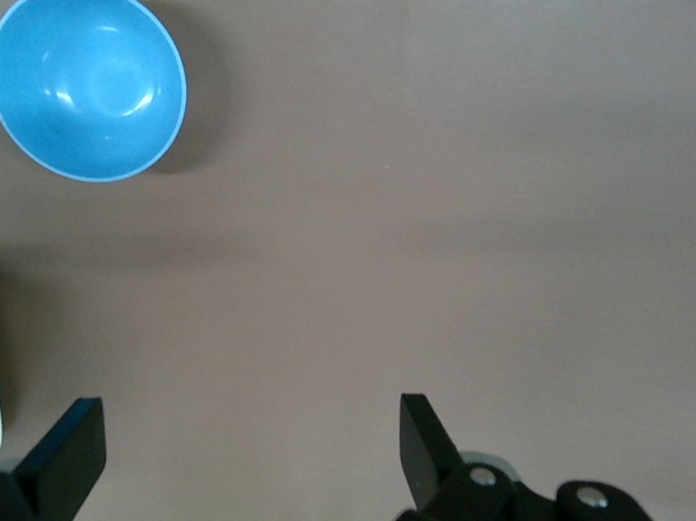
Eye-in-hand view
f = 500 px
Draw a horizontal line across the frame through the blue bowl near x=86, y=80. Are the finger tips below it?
Yes.
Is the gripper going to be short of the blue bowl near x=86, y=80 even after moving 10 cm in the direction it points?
Yes.
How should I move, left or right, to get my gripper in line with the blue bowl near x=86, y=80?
Looks like left.
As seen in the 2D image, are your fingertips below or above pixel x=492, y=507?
In the 2D image, the fingertips are above pixel x=492, y=507.
